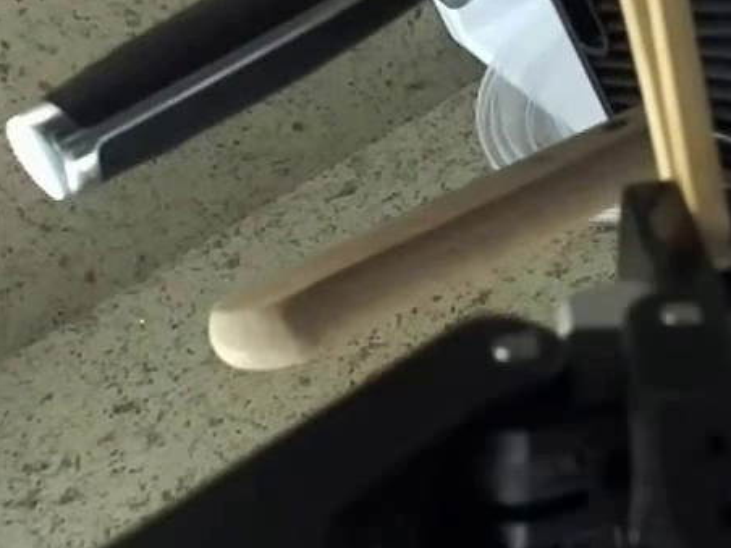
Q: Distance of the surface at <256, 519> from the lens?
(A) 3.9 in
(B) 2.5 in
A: A
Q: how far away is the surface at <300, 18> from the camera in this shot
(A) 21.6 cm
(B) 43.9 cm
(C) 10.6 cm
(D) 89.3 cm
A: A
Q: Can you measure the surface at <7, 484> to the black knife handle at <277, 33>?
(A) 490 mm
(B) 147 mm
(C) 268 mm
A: A
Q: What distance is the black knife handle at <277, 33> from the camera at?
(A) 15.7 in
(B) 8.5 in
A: B
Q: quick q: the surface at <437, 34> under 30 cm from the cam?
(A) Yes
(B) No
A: B
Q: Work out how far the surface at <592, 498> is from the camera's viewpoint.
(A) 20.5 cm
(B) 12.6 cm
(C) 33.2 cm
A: B
